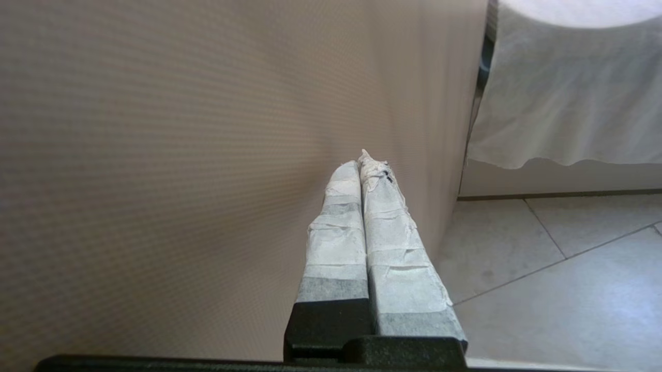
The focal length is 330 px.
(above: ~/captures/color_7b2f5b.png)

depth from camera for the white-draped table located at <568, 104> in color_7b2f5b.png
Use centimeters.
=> 47 centimetres.
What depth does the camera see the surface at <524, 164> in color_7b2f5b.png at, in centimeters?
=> 63 centimetres.
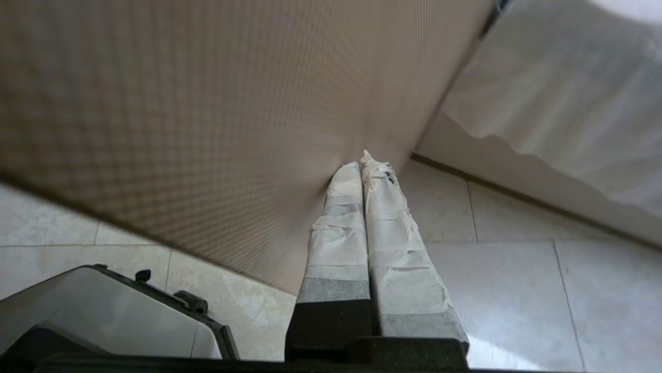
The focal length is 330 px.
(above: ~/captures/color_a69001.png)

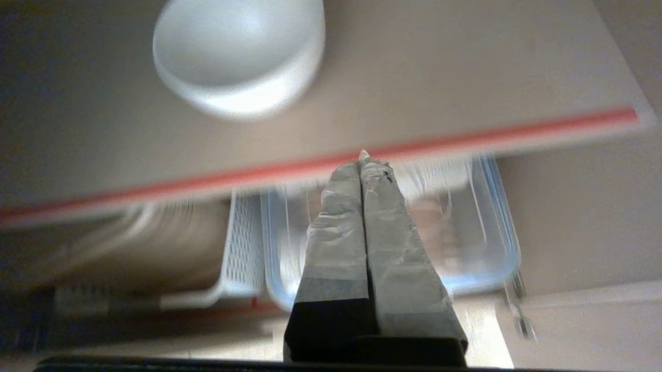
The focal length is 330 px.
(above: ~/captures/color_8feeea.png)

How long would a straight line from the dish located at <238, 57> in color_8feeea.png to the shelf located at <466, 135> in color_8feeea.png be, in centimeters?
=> 18 centimetres.
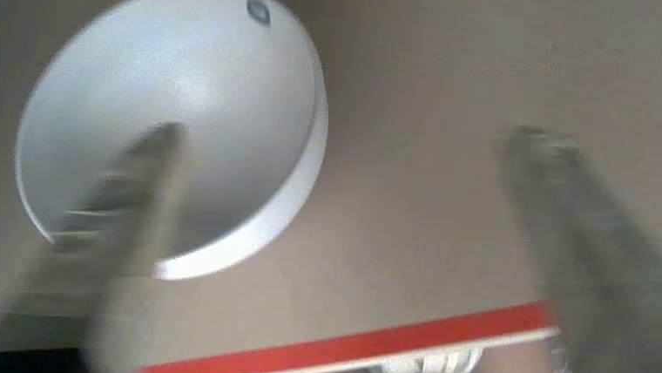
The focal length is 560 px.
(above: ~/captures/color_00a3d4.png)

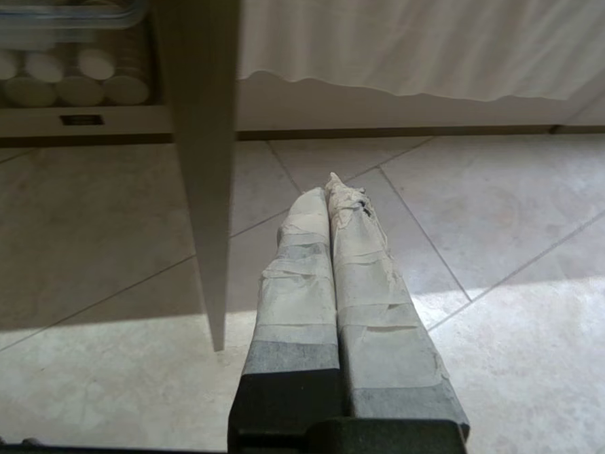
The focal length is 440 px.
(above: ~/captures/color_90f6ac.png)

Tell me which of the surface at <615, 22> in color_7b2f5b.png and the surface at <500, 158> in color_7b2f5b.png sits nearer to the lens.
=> The surface at <615, 22> in color_7b2f5b.png.
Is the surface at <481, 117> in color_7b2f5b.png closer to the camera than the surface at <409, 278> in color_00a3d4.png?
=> Nope.
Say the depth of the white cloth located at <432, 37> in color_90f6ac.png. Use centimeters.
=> 67 centimetres.
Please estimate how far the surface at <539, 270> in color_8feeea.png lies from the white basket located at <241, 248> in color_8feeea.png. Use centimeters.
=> 41 centimetres.
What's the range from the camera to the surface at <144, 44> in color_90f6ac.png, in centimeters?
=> 70 centimetres.
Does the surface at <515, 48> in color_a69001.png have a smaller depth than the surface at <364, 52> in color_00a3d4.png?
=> Nope.
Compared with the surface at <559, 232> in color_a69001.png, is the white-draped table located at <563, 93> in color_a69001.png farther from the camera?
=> Nope.
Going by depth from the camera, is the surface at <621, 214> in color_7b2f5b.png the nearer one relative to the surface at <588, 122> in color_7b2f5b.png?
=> Nope.
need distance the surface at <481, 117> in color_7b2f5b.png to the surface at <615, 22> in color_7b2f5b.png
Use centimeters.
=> 18 centimetres.
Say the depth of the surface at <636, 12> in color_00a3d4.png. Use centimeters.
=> 25 centimetres.
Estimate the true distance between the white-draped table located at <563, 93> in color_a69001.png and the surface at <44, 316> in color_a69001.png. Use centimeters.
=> 86 centimetres.
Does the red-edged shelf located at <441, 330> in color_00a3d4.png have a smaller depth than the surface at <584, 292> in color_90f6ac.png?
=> Yep.
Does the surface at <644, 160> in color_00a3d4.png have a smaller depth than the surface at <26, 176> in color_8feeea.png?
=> Yep.
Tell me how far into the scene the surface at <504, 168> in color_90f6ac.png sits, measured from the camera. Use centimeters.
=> 102 centimetres.
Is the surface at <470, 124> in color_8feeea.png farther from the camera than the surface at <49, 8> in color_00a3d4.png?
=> Nope.
